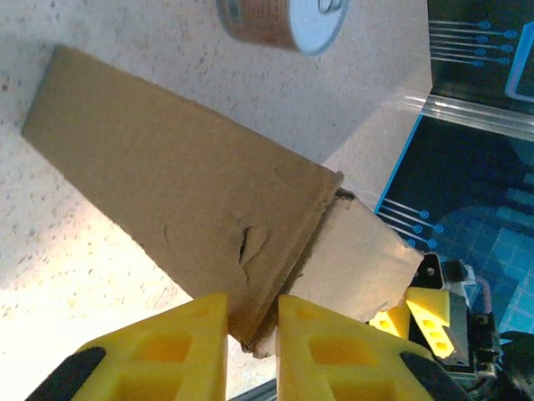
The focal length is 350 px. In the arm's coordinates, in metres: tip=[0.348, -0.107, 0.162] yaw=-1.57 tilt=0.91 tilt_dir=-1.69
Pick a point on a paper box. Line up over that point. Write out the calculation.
Paper box: pixel (174, 194)
Spot straight below the gripper: (211, 286)
Offset right in the picture ≈ 0.010 m (measured parallel to the ground, though from here the point appears left of the landing spot)
Offset up in the picture ≈ 0.017 m
Picture right, in the arm's axes = (cos(yaw), sin(yaw)) = (cos(-1.57), sin(-1.57)) = (0.001, -1.000)
Picture up, in the arm's axes = (-sin(yaw), cos(yaw)) = (1.000, 0.001)
Move = offset right * picture right + offset up * picture up = 0.010 * (0.001, -1.000) + 0.017 * (1.000, 0.001) = (0.017, -0.010) m
Target = tip + move = (0.348, -0.107) + (0.017, -0.010) = (0.365, -0.117) m
Distance to move = sqrt(0.017^2 + (-0.010)^2) = 0.01972 m
Lined up to begin with (within 0.02 m)? 0.01972 < 0.02, so yes
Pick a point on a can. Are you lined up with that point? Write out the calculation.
Can: pixel (284, 5)
Spot straight below the gripper: (211, 286)
Offset right in the picture ≈ 0.146 m
Offset up in the picture ≈ 0.058 m
Picture right, in the arm's axes = (cos(yaw), sin(yaw)) = (cos(-1.57), sin(-1.57)) = (0.001, -1.000)
Picture up, in the arm's axes = (-sin(yaw), cos(yaw)) = (1.000, 0.001)
Move = offset right * picture right + offset up * picture up = 0.146 * (0.001, -1.000) + 0.058 * (1.000, 0.001) = (0.058, -0.146) m
Target = tip + move = (0.348, -0.107) + (0.058, -0.146) = (0.406, -0.253) m
Distance to move = sqrt(0.058^2 + (-0.146)^2) = 0.157 m
Lined up (within 0.02 m)? 0.157 >= 0.02, so no
